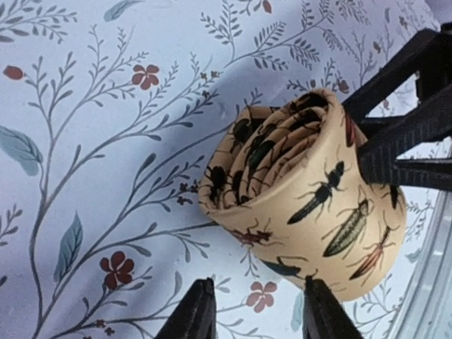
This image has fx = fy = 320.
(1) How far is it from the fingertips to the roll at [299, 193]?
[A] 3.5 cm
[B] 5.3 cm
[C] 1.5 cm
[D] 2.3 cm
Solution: [A]
